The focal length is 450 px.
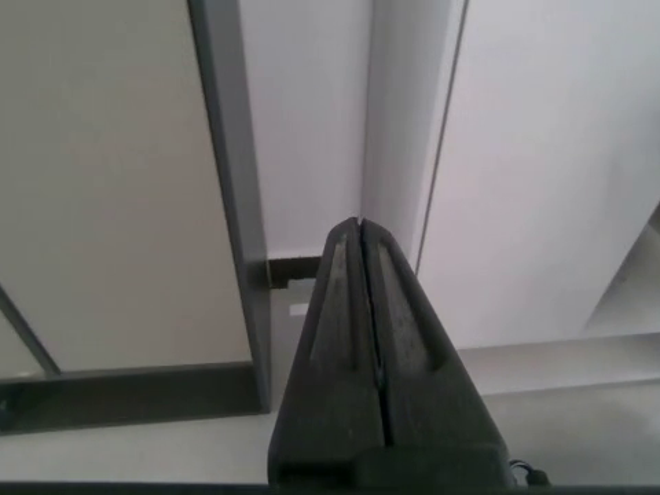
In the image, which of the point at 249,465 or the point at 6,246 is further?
the point at 249,465

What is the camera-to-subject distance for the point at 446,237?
0.414 m

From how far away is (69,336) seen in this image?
1.454 feet

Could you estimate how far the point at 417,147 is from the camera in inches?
14.77

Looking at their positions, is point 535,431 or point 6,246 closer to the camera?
point 6,246

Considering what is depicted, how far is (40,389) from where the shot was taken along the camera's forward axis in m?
0.564

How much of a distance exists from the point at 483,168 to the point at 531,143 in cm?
4.0

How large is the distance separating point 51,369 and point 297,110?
399mm

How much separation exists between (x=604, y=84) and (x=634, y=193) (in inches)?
4.93

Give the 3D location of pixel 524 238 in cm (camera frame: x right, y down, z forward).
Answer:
(18.4, -0.8, 42.7)

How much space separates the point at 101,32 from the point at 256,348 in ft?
1.076

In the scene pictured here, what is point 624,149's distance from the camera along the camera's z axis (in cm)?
37.2

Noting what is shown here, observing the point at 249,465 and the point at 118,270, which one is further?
the point at 249,465

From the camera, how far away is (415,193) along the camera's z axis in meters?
0.391

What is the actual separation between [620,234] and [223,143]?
382 millimetres

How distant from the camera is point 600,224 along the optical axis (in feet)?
1.401

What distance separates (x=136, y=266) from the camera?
1.290 ft

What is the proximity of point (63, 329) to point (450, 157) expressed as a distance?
39.4 centimetres

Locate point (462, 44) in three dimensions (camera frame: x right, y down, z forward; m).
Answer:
(0.089, -0.136, 0.303)

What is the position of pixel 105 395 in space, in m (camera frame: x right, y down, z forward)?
(-0.271, 0.179, 0.536)

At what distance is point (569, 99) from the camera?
337 millimetres
